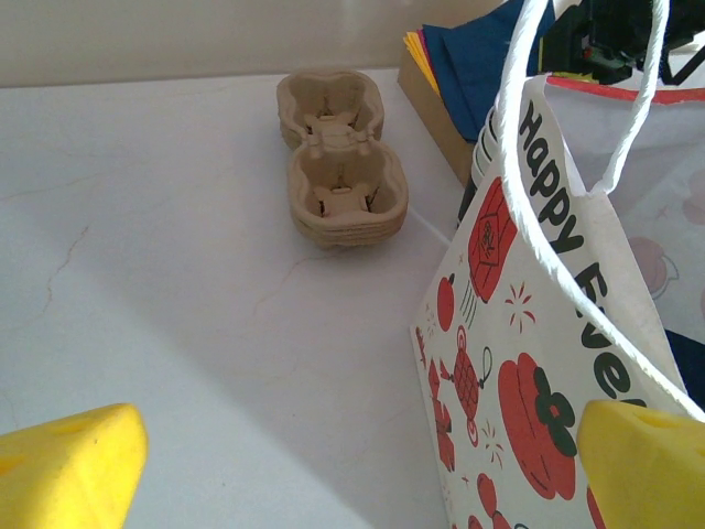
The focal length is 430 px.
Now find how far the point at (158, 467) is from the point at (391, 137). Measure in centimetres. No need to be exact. 41 cm
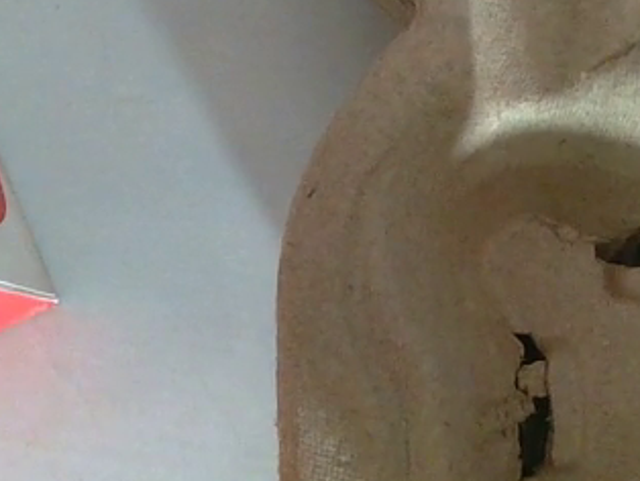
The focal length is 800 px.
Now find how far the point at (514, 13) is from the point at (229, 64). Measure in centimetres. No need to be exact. 9 cm
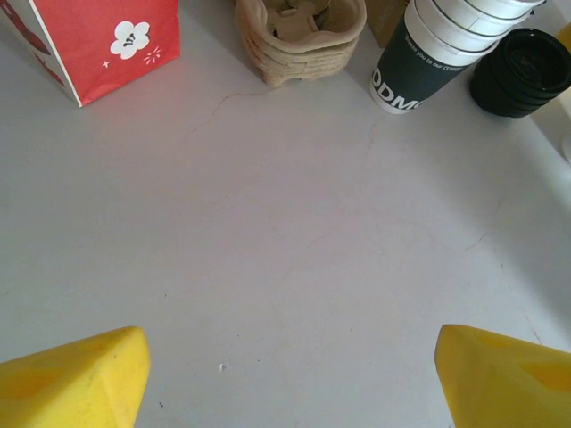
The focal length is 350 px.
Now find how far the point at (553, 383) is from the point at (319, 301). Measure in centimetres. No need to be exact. 24 cm
